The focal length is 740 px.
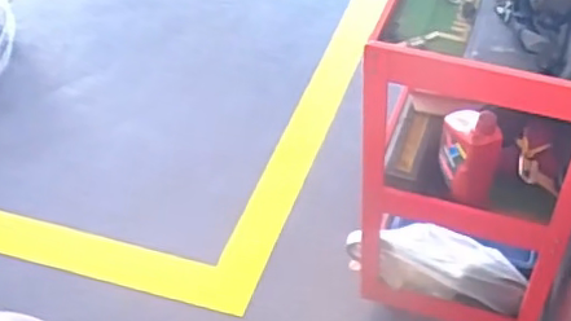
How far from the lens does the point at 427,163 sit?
1200 mm

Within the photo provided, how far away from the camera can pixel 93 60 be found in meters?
2.126

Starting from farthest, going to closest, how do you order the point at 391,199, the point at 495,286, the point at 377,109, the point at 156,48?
the point at 156,48 → the point at 495,286 → the point at 391,199 → the point at 377,109

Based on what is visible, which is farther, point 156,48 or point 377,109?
point 156,48

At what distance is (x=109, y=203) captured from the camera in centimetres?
189.0

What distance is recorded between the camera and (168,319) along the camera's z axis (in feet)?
5.436

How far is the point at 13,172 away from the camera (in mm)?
1937

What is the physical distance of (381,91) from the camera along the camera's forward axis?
103.5 cm

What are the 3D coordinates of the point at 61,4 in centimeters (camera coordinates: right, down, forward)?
(-66.2, -46.2, 229.7)

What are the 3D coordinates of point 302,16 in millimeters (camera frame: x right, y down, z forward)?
(53, -428, 2220)

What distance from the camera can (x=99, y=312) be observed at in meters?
1.676

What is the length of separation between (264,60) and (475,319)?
104.9 cm

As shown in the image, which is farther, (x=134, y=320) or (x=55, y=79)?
(x=55, y=79)

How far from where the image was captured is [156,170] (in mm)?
1923

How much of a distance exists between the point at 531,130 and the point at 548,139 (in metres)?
0.034

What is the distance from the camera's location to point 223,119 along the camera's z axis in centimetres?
197.8

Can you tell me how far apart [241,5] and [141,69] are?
39.0cm

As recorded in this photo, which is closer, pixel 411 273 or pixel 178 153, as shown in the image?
pixel 411 273

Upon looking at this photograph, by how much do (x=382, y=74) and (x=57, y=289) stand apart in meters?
1.047

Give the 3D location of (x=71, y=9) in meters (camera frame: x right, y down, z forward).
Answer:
(-0.627, -0.444, 2.279)

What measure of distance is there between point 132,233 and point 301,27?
78.0cm

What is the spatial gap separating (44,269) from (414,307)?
90.0 centimetres

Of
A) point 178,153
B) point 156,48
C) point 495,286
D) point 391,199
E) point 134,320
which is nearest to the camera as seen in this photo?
point 391,199
